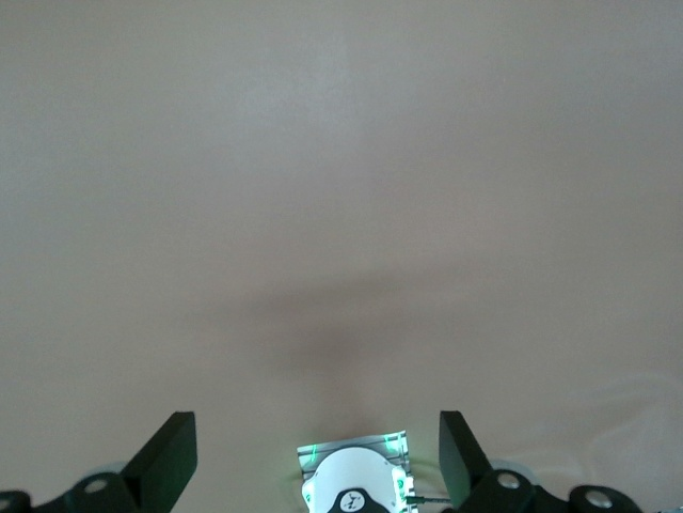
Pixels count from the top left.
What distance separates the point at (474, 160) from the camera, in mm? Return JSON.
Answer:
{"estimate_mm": 623}
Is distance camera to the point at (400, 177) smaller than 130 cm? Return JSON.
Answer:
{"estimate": true}
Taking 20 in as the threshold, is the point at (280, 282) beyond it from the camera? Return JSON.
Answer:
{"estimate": true}
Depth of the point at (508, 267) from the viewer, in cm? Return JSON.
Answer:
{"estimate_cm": 66.6}
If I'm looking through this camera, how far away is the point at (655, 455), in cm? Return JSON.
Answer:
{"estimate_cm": 76.4}
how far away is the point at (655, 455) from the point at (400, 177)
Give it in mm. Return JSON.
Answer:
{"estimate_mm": 708}
